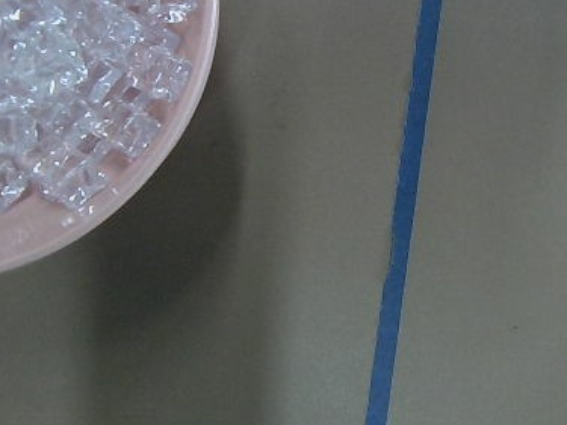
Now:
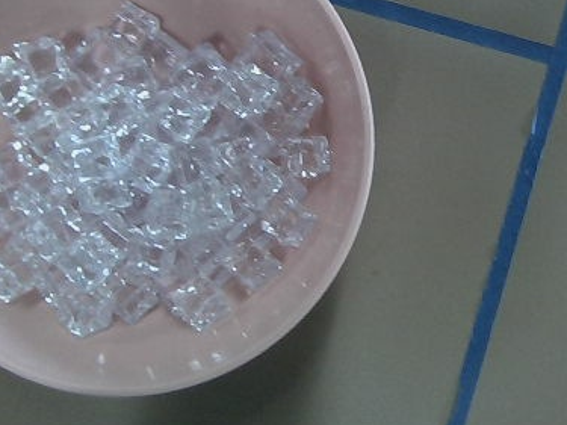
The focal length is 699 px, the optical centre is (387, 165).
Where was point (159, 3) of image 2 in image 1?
out of view
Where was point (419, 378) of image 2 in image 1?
[347, 234]
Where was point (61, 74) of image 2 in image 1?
out of view
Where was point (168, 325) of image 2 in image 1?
[42, 210]
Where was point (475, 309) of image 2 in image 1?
[397, 148]
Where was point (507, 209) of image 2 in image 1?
[417, 31]
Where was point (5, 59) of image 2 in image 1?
out of view
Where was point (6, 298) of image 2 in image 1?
out of view
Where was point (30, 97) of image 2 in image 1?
out of view
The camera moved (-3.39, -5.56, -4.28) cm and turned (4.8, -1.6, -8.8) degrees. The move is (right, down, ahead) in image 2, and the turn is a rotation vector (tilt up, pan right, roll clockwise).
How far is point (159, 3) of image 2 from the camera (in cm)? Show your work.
Same point in image 1: out of view, so can't triangulate
Depth ≈ 34.7 cm
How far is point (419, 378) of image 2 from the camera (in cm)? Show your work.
Same point in image 1: (347, 234)
Lens distortion: small
Corrected for the turn = (347, 234) rotated by (-4.8, 1.6, 8.8) degrees = (351, 288)
Shift in y = 288 - 378 = -90 px
Pixels from centre = 288 - 165 = 123 px
Depth = (focal length · move down - pixels from centre · move ahead) / shift = (699 · (-5.56) - 123 · (-4.28)) / (-90) = (-3886.44 - (-526.44)) / (-90) = -3360 / (-90) = 37.3 cm
